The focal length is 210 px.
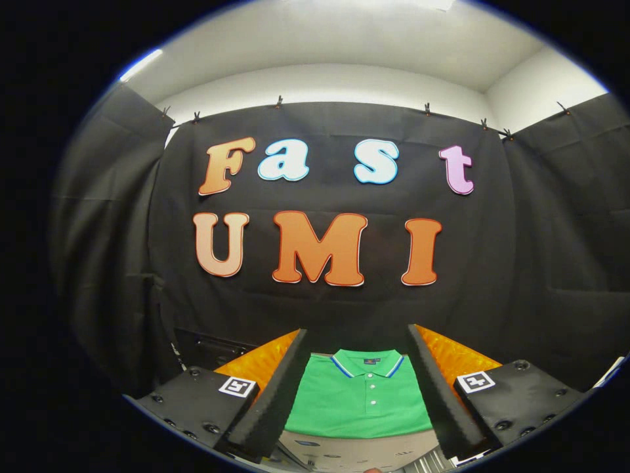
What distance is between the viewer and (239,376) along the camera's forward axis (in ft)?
0.262

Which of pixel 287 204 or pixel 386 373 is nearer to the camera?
pixel 386 373

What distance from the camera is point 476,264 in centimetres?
79.4

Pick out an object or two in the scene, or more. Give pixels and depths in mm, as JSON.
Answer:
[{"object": "square marker tag", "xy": [238, 386], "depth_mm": 63}]

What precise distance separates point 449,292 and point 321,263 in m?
0.600

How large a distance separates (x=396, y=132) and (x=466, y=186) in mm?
475

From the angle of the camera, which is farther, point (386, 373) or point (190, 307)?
point (190, 307)

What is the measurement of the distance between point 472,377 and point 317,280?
82.8 cm

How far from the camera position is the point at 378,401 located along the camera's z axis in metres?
0.265

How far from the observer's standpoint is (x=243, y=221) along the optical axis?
2.985ft

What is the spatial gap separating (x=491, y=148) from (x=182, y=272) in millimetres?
1920

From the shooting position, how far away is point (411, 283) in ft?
2.696

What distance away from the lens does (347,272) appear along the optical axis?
84.9 centimetres

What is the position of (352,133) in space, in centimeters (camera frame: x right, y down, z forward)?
(15.8, -58.0, 92.6)

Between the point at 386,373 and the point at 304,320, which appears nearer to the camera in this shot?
the point at 386,373

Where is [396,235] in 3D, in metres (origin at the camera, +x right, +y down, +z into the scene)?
(0.332, -0.006, 0.842)

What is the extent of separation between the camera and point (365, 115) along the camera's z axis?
93.7 centimetres

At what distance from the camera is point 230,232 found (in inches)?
36.01
